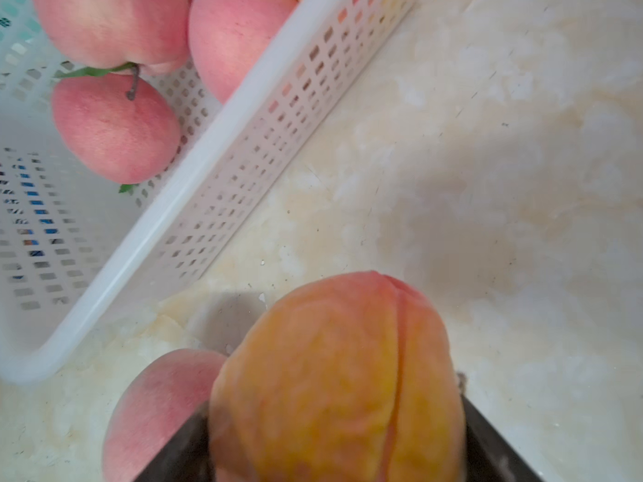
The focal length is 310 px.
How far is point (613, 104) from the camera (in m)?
0.18
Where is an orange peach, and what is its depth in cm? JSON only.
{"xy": [330, 404], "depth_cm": 6.9}
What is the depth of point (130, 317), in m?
0.27
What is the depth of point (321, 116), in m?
0.21
